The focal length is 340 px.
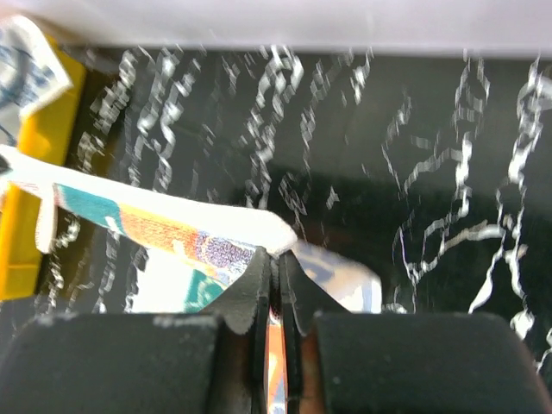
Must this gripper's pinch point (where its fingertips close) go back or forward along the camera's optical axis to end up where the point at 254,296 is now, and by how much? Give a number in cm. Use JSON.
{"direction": "back", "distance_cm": 5.8}

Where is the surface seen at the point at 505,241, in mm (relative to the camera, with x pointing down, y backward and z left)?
(21, -229, -155)

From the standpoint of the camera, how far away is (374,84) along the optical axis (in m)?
0.284

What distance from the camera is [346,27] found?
271mm

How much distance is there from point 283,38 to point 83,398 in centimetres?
34.1

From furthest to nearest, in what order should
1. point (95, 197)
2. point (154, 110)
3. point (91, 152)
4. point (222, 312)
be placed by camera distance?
1. point (91, 152)
2. point (154, 110)
3. point (95, 197)
4. point (222, 312)

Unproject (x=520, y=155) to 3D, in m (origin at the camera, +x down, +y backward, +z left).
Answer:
(-0.038, -0.231, -0.166)

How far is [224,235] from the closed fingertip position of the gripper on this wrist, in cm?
2.5

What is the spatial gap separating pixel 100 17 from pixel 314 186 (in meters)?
0.325

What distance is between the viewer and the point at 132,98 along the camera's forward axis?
0.429 meters

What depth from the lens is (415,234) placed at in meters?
0.257

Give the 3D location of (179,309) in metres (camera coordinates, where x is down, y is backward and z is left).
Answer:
(0.104, -0.355, 0.105)

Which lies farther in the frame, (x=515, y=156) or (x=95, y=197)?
(x=515, y=156)

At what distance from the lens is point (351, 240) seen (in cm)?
27.9

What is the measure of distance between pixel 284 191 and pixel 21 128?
38.5cm

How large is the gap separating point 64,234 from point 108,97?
198 millimetres

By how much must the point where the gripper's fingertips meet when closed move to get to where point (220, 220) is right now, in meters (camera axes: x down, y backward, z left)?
(-0.015, -0.004, 0.025)

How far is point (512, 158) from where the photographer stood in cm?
23.3

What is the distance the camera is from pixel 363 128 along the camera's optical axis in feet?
0.933

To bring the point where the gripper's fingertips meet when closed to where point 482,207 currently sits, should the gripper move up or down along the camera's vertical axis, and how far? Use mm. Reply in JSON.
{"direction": "up", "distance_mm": 22}

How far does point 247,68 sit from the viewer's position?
348mm

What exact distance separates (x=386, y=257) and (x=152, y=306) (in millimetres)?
261

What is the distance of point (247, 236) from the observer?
144 mm

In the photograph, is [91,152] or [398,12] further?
[91,152]

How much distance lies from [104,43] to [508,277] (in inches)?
21.45

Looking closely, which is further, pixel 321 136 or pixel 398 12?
pixel 321 136

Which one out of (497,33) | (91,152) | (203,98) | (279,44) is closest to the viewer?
(497,33)
